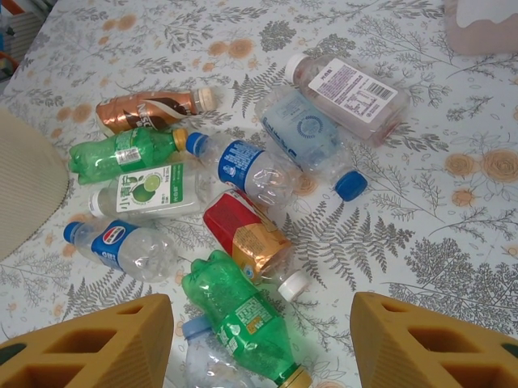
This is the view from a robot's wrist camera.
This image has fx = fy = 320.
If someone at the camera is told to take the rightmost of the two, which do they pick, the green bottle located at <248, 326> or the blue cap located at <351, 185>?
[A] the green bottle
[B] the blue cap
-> [B]
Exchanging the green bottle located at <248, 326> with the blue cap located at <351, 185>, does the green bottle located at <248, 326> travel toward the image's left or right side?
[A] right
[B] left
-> [A]
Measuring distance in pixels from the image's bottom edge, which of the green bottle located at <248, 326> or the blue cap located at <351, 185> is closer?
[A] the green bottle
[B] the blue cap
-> [A]
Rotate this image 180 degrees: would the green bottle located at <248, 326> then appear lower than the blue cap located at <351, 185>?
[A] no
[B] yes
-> [A]
